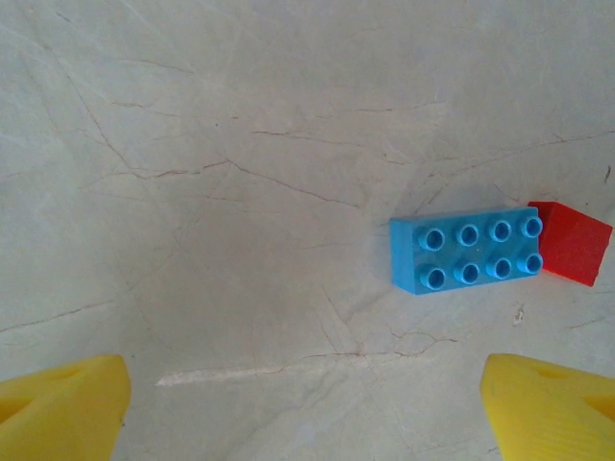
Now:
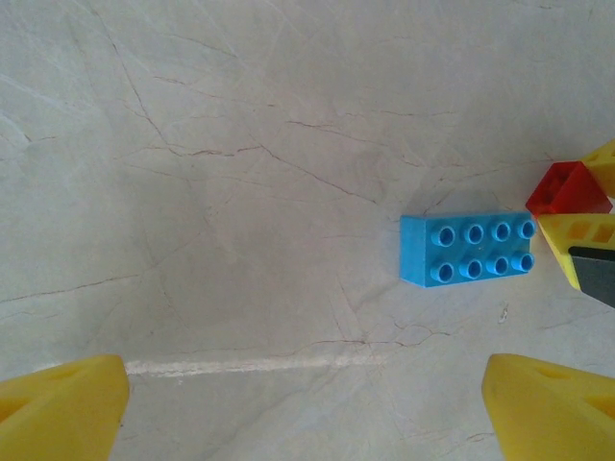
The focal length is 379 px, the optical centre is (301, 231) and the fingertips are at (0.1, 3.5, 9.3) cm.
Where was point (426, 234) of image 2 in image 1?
[412, 239]
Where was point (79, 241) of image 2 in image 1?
[52, 272]
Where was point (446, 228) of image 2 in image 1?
[434, 230]
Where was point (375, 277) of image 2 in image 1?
[364, 285]
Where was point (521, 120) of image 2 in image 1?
[521, 101]
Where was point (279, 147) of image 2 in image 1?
[246, 159]
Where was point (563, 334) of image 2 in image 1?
[594, 333]
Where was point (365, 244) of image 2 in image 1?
[351, 251]
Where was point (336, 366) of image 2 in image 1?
[330, 380]
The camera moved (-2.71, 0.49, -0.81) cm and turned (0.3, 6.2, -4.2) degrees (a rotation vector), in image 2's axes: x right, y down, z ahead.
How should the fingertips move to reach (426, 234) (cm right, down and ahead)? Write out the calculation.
Match in image 1: (412, 239)
Lens distortion: small
Without the rotation = (412, 239) rotated by (-0.3, -6.2, 4.2) degrees = (368, 247)
Disparity in x = 368 - 426 = -58 px
Pixels from centre = 368 - 301 = 67 px
Depth = (focal length · move right - pixels from centre · move ahead) / disparity = (379 · (-2.71) - 67 · (-0.81)) / (-58) = (-1027.09 - (-54.27)) / (-58) = -972.82 / (-58) = 16.8 cm
Right of the camera = (x - centre x) · depth / focal length = (426 - 301) · 16.8 / 379 = 5.5 cm
Down from the camera = (y - centre y) · depth / focal length = (234 - 231) · 16.8 / 379 = 0.1 cm
From the fingertips = (right, down, depth) - fingertips = (5.5, 0.1, 16.8) - (0.1, 3.5, 9.3) = (5.4, -3.4, 7.5) cm
Would the fingertips close on that exact spot? no
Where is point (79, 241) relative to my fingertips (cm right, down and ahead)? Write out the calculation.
Match in image 1: (52, 272)
Lens distortion: small
Without the rotation = (52, 272) rotated by (-0.3, -6.2, 4.2) degrees = (-14, 256)
Disparity in x = -14 - 79 = -93 px
Pixels from centre = -14 - 301 = -315 px
Depth = (focal length · move right - pixels from centre · move ahead) / disparity = (379 · (-2.71) - (-315) · (-0.81)) / (-93) = (-1027.09 - 255.15) / (-93) = -1282.24 / (-93) = 13.8 cm
Right of the camera = (x - centre x) · depth / focal length = (79 - 301) · 13.8 / 379 = -8.1 cm
Down from the camera = (y - centre y) · depth / focal length = (241 - 231) · 13.8 / 379 = 0.4 cm
From the fingertips = (right, down, depth) - fingertips = (-8.1, 0.4, 13.8) - (0.1, 3.5, 9.3) = (-8.2, -3.1, 4.5) cm
Would the fingertips close on that exact spot? no
